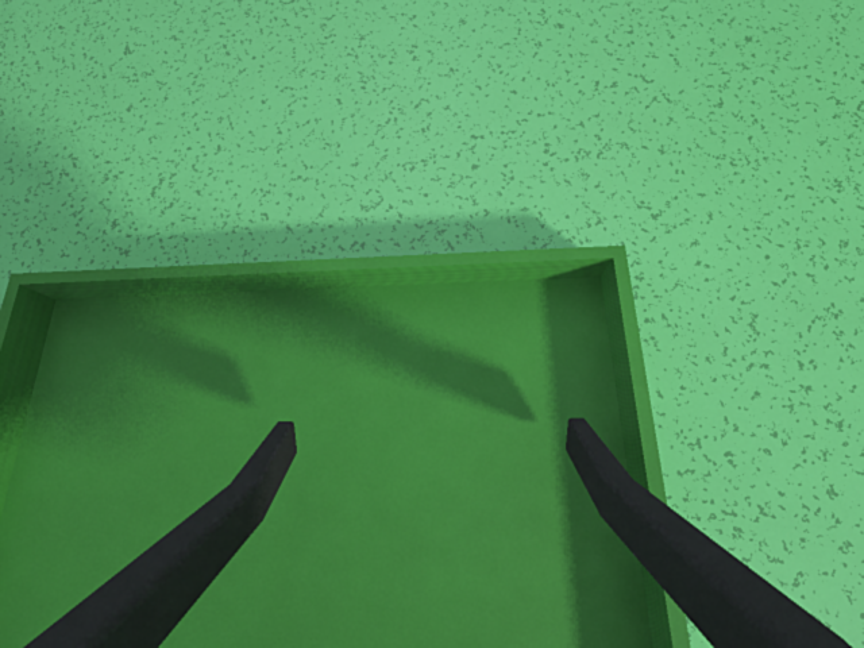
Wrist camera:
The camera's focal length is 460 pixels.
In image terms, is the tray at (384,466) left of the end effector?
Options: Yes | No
Yes
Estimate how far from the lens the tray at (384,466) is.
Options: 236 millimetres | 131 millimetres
131 millimetres
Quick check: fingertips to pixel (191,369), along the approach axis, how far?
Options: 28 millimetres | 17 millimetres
28 millimetres
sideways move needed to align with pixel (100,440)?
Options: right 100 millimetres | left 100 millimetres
left 100 millimetres
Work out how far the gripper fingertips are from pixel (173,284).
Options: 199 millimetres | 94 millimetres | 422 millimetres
94 millimetres
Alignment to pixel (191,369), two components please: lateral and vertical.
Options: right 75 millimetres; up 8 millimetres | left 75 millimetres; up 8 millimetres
left 75 millimetres; up 8 millimetres
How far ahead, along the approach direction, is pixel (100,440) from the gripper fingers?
17 millimetres
